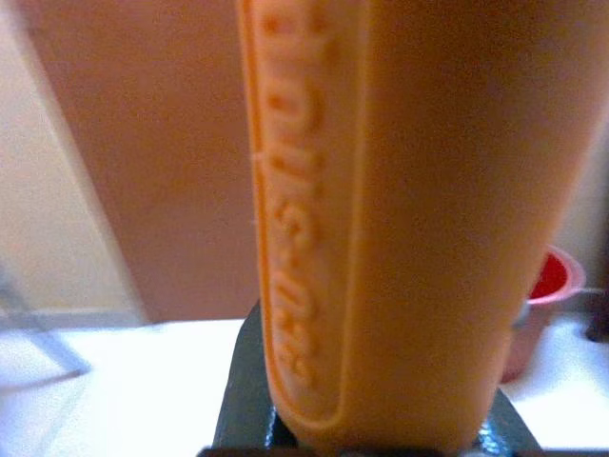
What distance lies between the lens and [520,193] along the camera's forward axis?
46mm

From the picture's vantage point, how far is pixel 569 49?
40mm

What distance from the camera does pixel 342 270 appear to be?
53 mm

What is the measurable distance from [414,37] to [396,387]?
0.047 metres

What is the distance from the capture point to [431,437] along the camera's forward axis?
0.199 feet

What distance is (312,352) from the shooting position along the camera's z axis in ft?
0.198

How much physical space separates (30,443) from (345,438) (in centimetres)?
113.9

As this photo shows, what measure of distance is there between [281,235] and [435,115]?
0.090 feet

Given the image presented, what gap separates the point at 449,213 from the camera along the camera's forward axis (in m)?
0.047

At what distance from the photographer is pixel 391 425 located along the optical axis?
6.0 cm

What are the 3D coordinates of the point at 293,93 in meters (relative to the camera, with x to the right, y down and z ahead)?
(-0.002, -0.016, 0.048)

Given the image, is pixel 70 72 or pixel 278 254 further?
pixel 70 72

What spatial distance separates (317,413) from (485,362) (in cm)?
2.8

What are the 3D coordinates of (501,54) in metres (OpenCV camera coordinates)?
(0.020, -0.018, 0.040)

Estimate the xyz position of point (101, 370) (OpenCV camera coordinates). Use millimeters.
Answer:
(-560, 393, 1029)

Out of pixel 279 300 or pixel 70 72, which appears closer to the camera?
pixel 279 300

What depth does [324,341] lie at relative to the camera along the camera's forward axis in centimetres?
5.9

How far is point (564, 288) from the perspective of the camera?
2.681 ft

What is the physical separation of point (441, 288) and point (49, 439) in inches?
44.99
